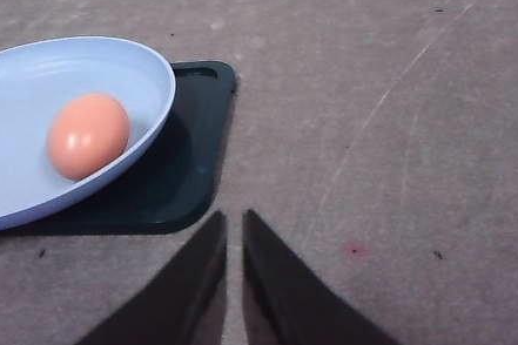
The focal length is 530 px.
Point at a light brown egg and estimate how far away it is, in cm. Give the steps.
Location: (87, 135)
Edge pixels: (49, 157), (124, 110)
Size in the image = √((124 − 49)² + (157 − 110)²) = 89 px
Actual size ≈ 4.8 cm
Depth = focal length × actual size / size in the image = 530 × 4.8 / 89 = 28.6 cm
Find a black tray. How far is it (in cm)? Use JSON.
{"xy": [163, 194], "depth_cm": 29.4}
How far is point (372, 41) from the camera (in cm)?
41.4
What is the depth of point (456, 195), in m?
0.27
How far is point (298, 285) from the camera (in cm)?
8.6
